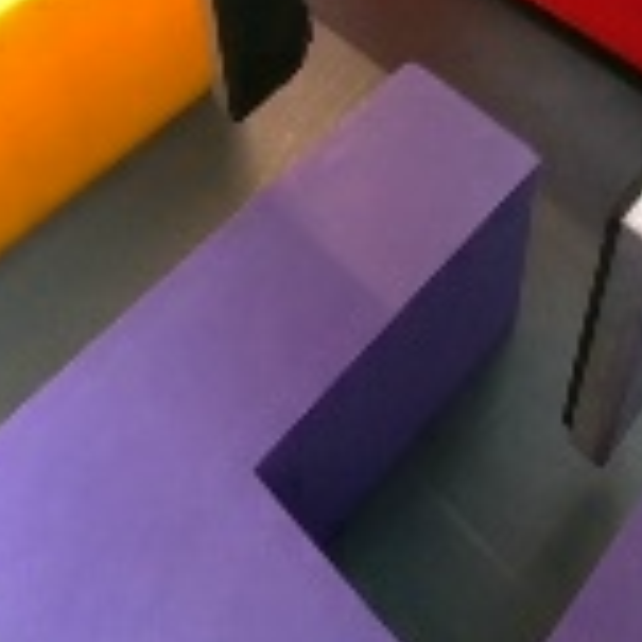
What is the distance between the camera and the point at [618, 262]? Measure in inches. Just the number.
4.4

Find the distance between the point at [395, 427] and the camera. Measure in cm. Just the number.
14.0

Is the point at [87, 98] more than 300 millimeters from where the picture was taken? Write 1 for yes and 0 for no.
0

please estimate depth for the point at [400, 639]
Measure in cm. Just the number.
13.0

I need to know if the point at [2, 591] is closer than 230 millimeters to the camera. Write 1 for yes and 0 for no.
1

